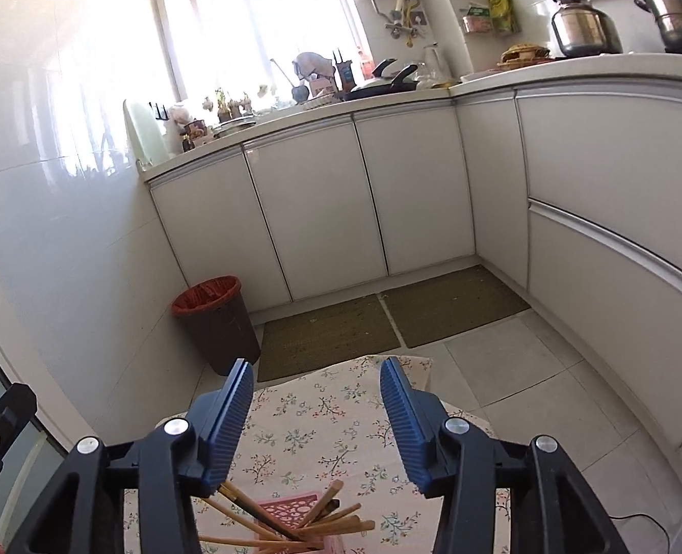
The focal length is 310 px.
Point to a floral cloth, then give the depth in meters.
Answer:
[323,441], 0.438 meters

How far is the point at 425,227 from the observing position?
119.9cm

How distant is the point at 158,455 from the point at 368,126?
3.702ft

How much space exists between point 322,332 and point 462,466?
3.694ft

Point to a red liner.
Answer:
[208, 293]

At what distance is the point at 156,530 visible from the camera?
0.038 metres

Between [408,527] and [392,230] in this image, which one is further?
[392,230]

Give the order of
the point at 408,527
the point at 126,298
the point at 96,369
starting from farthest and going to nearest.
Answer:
the point at 126,298 > the point at 96,369 > the point at 408,527

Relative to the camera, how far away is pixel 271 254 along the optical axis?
1.169 meters

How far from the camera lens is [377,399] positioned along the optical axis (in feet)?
1.617

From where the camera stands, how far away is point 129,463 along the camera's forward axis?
5.9 cm

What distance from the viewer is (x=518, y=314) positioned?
0.972 m

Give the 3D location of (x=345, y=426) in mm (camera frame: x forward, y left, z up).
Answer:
(458, -10, -235)

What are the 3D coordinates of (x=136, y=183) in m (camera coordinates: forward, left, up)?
(0.916, 0.722, 0.343)

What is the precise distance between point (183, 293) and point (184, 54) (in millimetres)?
1406

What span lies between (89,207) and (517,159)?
1223 millimetres

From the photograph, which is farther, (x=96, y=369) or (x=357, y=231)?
(x=357, y=231)

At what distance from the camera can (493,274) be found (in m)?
1.232

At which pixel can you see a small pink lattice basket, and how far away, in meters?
(295, 537), 0.240 meters

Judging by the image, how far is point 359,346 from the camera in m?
1.051
